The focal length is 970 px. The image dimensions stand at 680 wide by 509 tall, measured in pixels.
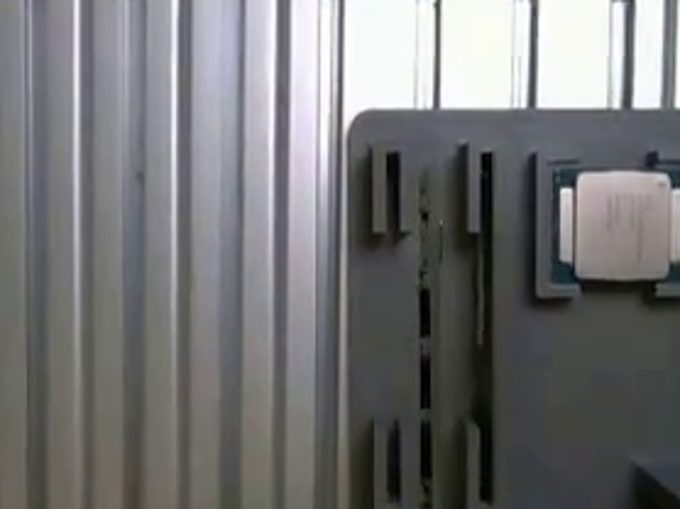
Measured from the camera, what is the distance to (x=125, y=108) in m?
0.40

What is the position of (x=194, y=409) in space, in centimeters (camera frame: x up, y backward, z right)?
(-6.4, -39.2, -5.9)

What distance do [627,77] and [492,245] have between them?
0.320ft

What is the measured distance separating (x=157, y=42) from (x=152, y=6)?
1.5 centimetres

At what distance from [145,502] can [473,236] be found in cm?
17.2

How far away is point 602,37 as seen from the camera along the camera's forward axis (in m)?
0.40

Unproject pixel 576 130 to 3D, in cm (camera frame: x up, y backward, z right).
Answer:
(4.9, -38.7, 9.4)

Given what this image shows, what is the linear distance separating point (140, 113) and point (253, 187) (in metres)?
0.06

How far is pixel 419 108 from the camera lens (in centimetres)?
39.8

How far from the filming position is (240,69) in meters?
0.40

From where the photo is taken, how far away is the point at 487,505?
1.216 feet

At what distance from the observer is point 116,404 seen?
391mm

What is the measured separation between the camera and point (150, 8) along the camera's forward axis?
15.55 inches

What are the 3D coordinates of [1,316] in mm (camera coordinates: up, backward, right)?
(-26, -393, -138)

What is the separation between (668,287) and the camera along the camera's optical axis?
1.229 feet

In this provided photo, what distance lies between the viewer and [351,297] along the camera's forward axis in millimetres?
389

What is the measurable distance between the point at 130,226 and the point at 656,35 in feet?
0.75

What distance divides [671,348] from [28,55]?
0.29 meters
